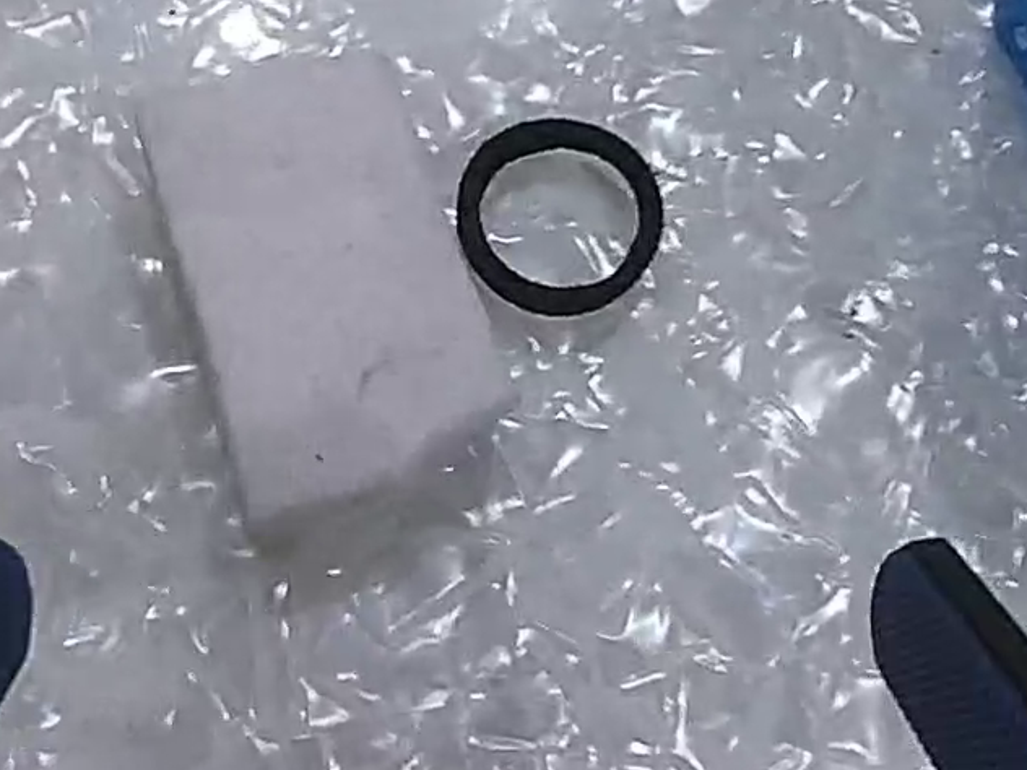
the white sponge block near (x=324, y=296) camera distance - 19.1 cm
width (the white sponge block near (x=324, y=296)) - 5.4 cm
